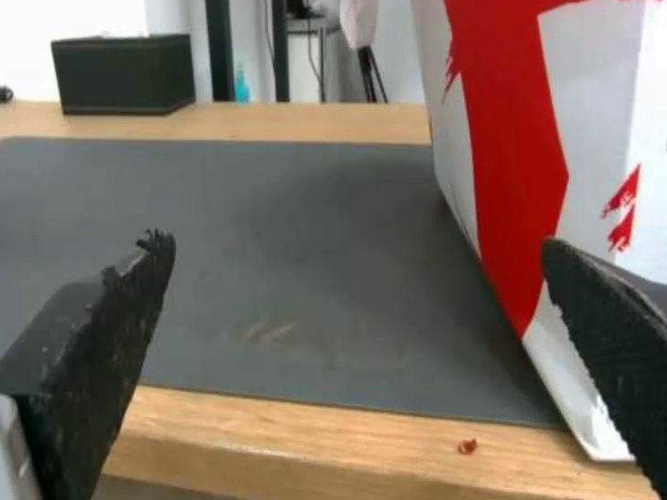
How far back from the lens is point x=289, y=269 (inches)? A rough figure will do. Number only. 13
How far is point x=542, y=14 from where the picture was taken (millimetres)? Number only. 189
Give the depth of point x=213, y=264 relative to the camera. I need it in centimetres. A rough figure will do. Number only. 32
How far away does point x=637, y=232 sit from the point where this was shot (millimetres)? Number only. 175
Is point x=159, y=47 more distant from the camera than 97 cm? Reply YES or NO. NO
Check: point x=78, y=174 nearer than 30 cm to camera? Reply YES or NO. NO
